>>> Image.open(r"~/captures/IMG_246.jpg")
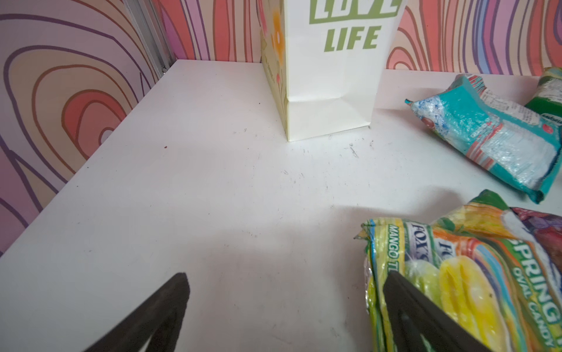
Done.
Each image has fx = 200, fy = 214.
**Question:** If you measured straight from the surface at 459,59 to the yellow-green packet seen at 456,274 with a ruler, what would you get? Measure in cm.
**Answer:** 44.8 centimeters

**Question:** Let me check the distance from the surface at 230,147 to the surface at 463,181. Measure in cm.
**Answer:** 25.9 centimeters

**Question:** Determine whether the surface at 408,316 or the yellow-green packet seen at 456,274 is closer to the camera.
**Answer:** the surface at 408,316

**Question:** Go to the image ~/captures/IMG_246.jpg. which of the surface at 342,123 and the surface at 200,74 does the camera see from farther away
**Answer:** the surface at 200,74

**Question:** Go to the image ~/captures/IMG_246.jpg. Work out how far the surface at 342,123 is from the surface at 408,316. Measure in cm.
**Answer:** 20.6 centimeters

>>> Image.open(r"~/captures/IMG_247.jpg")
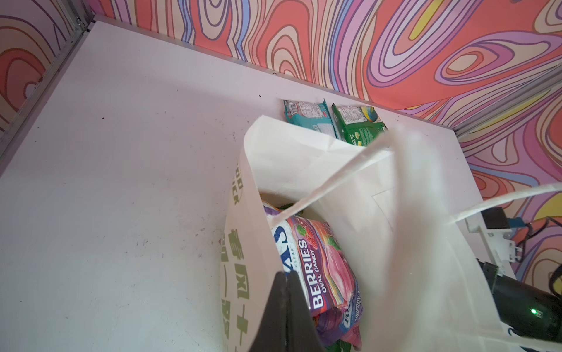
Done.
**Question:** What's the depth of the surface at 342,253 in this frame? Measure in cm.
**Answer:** 24.1 centimeters

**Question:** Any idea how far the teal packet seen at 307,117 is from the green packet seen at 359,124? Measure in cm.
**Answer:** 15.0 centimeters

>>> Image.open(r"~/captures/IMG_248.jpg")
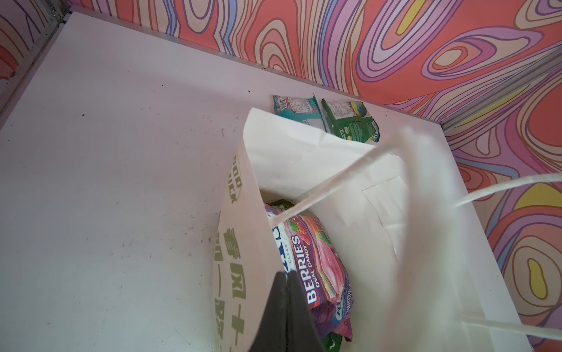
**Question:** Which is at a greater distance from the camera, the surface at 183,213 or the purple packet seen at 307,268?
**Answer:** the surface at 183,213

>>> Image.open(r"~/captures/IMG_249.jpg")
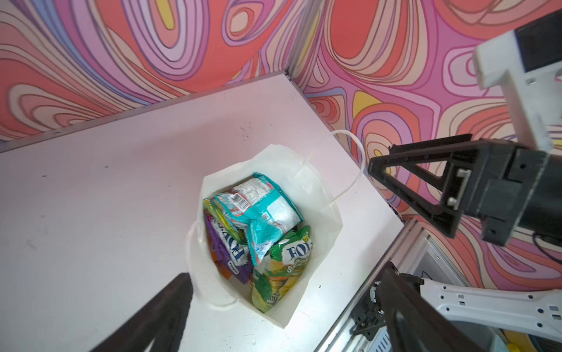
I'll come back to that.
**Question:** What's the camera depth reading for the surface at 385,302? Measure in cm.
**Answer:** 9.1 centimeters

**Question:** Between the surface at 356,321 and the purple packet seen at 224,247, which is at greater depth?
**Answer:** the surface at 356,321

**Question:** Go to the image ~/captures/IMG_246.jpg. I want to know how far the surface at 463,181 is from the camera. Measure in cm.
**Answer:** 20.8 centimeters

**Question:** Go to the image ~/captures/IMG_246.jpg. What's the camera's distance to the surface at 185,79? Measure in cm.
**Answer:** 33.2 centimeters

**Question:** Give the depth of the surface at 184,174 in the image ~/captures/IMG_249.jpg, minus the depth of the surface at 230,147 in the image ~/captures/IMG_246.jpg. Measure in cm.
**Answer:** 27.2 centimeters

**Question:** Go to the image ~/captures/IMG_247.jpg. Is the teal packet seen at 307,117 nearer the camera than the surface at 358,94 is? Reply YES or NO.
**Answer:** YES

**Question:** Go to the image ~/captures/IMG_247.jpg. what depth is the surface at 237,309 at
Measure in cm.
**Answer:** 13.5 centimeters

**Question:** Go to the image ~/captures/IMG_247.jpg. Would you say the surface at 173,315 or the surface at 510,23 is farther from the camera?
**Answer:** the surface at 510,23

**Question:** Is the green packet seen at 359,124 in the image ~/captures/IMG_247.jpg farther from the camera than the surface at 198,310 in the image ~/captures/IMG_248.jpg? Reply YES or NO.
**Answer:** YES

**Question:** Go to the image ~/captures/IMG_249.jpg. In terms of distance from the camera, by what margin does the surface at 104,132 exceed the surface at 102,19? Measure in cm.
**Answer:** 10.4 centimeters

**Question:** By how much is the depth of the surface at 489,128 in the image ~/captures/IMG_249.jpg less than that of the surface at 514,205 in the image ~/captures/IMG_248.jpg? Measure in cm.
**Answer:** 14.7 centimeters

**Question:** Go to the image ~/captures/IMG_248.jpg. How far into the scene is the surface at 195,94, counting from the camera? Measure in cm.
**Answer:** 42.3 centimeters

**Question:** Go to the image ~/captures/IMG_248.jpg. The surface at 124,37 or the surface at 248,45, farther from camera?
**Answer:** the surface at 248,45

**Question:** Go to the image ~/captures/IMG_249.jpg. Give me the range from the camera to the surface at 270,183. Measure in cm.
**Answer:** 37.5 centimeters

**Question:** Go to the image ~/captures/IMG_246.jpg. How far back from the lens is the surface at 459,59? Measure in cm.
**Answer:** 38.1 centimeters

